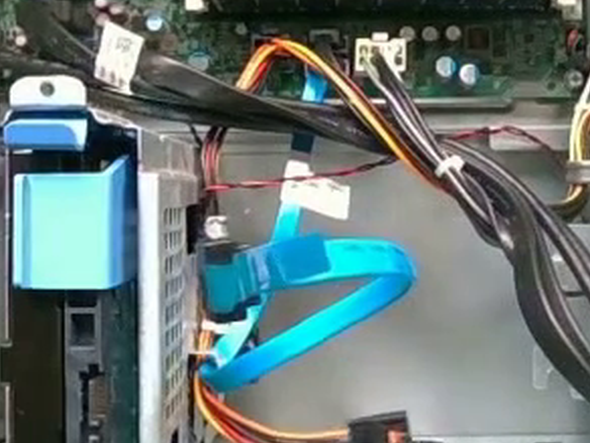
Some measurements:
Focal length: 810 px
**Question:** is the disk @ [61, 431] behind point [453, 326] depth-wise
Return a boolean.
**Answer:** false

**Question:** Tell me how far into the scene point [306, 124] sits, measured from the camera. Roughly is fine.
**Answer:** 27 cm

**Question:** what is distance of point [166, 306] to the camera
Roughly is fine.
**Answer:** 21 cm

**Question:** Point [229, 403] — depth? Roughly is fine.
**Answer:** 34 cm

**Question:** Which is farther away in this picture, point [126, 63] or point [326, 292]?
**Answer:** point [326, 292]

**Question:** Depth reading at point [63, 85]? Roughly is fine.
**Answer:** 18 cm

